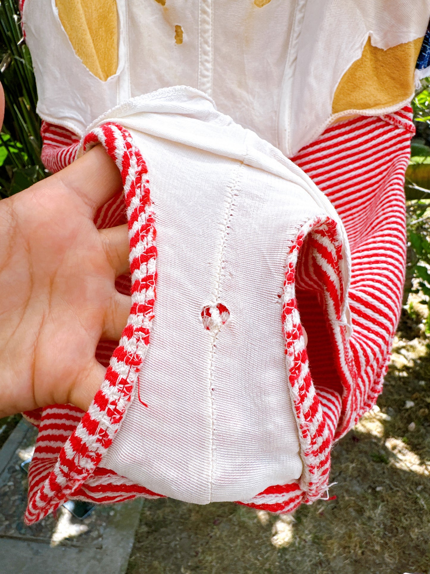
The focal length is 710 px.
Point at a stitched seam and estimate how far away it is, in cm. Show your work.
Pixel: (218, 291)
Opposite edges: (211, 500), (241, 162)
Apparent size = √((241 - 211)² + (500 - 162)²) = 339 px
True size ≈ 12.3 cm
Depth = focal length × true size / apparent size = 710 × 12.3 / 339 = 25.8 cm
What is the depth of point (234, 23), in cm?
33.6
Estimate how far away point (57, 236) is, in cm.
25.4
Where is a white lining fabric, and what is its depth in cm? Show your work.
Pixel: (196, 270)
Opposite edges: (208, 98), (214, 500)
Apparent size = √((214 - 208)² + (500 - 98)²) = 402 px
True size ≈ 14.1 cm
Depth = focal length × true size / apparent size = 710 × 14.1 / 402 = 24.9 cm
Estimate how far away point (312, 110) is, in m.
0.339
